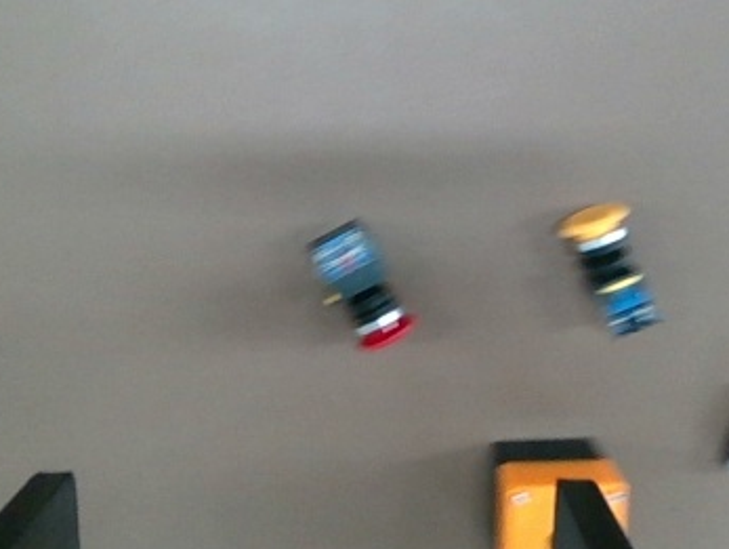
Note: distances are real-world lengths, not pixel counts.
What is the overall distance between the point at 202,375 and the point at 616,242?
28.3 centimetres

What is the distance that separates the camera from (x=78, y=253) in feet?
1.731

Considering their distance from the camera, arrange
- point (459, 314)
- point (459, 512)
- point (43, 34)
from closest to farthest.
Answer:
point (43, 34) → point (459, 314) → point (459, 512)

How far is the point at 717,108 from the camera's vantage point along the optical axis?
51.2 cm

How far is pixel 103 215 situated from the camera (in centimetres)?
52.1

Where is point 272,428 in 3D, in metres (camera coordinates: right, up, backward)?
(-0.063, -0.103, -0.564)

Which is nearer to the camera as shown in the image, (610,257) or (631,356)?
(610,257)

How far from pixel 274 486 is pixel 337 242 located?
0.183m

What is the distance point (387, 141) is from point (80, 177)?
0.196m

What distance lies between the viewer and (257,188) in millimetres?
519

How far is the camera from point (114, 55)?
49.4 cm

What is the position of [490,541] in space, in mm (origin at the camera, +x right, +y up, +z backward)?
(89, -188, -591)

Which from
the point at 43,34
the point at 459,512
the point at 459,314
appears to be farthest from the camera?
the point at 459,512

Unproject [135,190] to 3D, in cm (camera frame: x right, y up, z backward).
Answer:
(-14.6, 5.4, -51.7)

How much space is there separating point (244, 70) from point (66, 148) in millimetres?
123

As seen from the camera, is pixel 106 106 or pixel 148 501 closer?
pixel 106 106

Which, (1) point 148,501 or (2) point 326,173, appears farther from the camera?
(1) point 148,501

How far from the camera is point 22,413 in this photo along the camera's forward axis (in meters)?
0.556

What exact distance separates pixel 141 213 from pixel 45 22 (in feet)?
0.430

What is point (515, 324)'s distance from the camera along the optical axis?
548 mm

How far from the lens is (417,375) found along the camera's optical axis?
0.556 meters

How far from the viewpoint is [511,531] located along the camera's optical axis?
523 millimetres

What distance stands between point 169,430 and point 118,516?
0.074 meters
